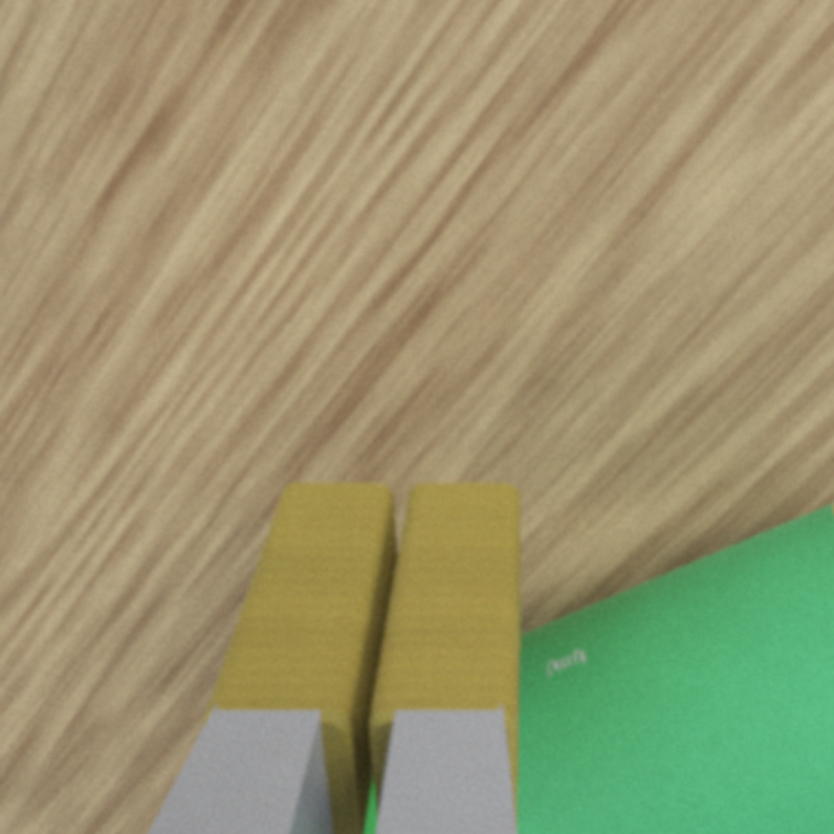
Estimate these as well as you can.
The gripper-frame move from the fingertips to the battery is two centimetres right, one centimetre down and one centimetre back.
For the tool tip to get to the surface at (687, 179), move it two centimetres right, three centimetres up and one centimetre forward.
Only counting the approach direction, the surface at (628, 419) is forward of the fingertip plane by one centimetre.
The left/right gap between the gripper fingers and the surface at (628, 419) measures two centimetres right.
